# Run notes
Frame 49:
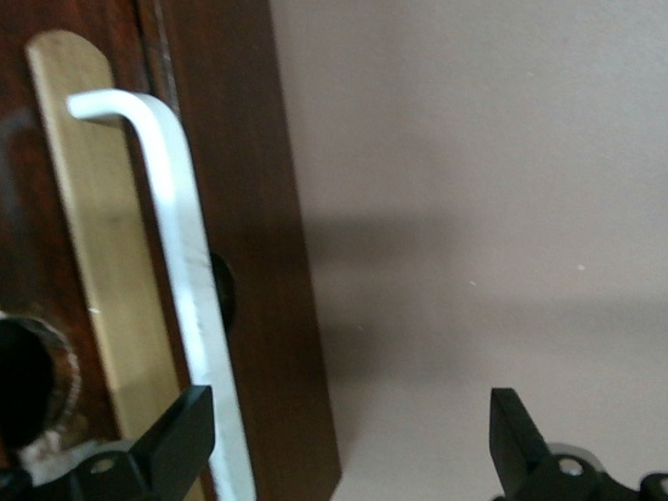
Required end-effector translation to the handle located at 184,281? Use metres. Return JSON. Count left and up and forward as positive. {"left_m": 0.054, "up_m": 0.048, "forward_m": -0.007}
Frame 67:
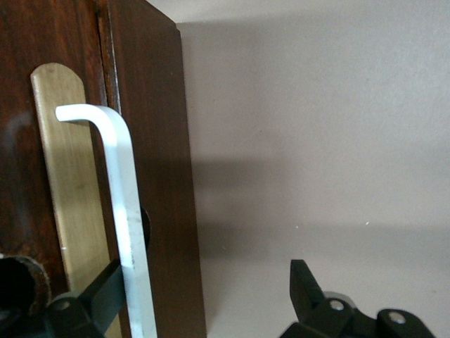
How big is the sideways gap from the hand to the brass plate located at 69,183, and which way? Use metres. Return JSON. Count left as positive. {"left_m": 0.070}
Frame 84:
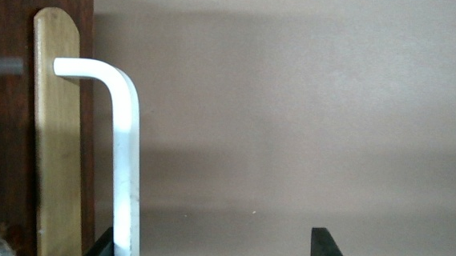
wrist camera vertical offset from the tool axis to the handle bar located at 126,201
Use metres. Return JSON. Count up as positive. {"up_m": 0.037}
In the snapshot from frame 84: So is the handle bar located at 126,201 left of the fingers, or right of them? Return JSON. {"value": "left"}
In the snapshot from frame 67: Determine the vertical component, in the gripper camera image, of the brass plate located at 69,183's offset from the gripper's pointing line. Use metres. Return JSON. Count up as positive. {"up_m": 0.059}
